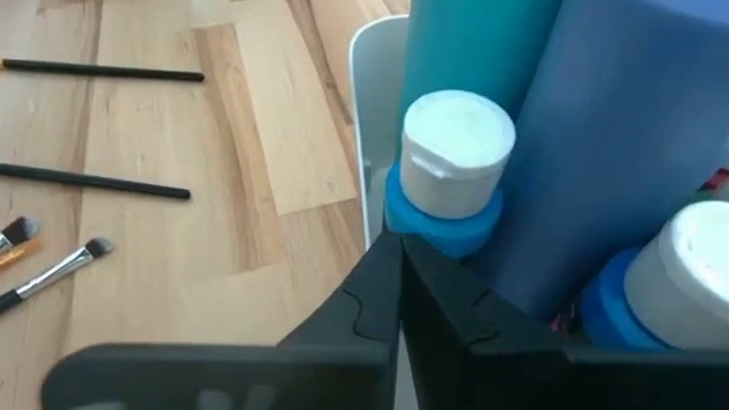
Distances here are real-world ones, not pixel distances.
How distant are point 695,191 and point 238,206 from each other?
181mm

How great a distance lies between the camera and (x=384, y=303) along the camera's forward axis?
68 millimetres

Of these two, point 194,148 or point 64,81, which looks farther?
point 64,81

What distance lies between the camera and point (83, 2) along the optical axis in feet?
1.073

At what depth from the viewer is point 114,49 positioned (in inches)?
11.49

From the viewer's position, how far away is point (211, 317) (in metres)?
0.184

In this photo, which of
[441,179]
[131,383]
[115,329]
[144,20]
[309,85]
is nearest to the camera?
[131,383]

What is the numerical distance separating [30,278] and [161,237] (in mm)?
57

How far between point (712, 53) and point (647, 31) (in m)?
0.011

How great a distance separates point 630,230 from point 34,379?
0.212m

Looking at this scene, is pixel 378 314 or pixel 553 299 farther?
pixel 553 299

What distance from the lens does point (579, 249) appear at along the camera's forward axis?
4.65 inches

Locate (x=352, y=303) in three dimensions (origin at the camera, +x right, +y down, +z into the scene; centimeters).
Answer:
(-0.2, 1.5, 6.8)

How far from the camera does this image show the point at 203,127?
0.817 ft

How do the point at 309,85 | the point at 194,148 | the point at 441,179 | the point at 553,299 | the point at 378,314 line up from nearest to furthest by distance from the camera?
1. the point at 378,314
2. the point at 441,179
3. the point at 553,299
4. the point at 194,148
5. the point at 309,85

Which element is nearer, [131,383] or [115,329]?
[131,383]

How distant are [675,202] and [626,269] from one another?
19 millimetres

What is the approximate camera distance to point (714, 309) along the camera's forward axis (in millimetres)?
82

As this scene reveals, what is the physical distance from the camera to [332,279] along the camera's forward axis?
19.5 centimetres

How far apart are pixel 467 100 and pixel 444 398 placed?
7.3 centimetres

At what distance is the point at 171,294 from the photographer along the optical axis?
0.190 m

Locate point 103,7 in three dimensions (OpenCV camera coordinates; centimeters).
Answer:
(-19.6, -14.8, 32.2)

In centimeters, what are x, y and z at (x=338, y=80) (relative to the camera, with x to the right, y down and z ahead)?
(-1.6, -7.8, 27.4)
